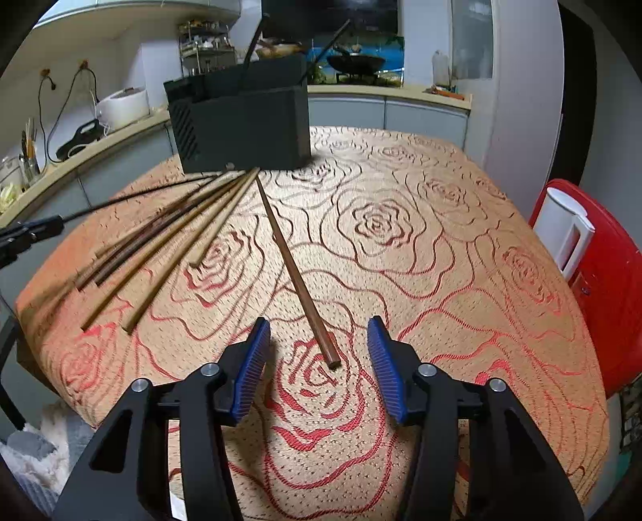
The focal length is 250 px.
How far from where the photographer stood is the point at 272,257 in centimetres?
18.4

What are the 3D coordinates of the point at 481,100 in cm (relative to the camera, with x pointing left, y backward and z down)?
(-64.0, -65.2, -64.0)

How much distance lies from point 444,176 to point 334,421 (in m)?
0.34

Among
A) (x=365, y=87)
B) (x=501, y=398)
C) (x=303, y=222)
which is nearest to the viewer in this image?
(x=501, y=398)

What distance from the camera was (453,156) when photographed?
1.263 ft

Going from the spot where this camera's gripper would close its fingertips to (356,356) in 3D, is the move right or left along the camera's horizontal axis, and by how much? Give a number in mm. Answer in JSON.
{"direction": "right", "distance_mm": 19}

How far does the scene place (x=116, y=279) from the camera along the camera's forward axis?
17.0 centimetres

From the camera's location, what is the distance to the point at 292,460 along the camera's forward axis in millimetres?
82

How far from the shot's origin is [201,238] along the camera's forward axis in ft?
0.68

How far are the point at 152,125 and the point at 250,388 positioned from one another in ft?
3.31

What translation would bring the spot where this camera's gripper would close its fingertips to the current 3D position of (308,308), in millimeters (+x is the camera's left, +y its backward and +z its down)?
(7, -13, -10)

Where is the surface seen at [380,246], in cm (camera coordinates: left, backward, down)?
(-4.9, -18.9, -1.3)

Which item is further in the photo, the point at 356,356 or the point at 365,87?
the point at 365,87

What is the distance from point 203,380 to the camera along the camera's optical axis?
0.07 m

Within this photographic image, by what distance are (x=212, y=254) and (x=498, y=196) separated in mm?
357

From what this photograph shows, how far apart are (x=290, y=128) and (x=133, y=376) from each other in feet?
1.00

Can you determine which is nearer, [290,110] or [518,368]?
[518,368]

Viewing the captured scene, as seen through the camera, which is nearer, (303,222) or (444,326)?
(444,326)

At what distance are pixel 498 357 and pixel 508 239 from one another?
0.471 ft

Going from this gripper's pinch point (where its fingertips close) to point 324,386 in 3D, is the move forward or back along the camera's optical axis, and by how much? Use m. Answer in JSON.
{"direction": "back", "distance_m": 0.019}

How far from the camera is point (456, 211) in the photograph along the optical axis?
231 mm

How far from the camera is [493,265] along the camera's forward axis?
168 millimetres

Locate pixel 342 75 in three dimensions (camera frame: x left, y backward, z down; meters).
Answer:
(-0.134, -1.087, -1.053)

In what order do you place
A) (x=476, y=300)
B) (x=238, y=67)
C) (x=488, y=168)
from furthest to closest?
(x=488, y=168)
(x=238, y=67)
(x=476, y=300)

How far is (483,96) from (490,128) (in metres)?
0.16

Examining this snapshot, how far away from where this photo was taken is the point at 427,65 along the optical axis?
3.500ft

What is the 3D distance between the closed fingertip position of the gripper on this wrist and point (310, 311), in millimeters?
16
